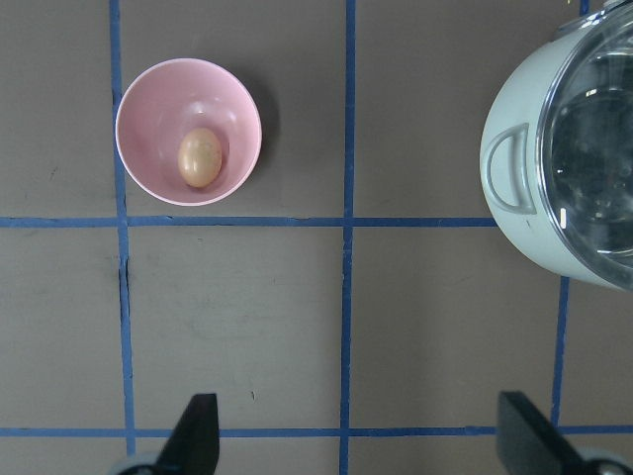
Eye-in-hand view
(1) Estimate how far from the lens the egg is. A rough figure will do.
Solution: Maybe 44cm.
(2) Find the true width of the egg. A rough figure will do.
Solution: Best guess: 4cm.
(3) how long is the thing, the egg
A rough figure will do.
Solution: Probably 6cm.
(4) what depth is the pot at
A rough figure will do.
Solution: It's about 37cm away.
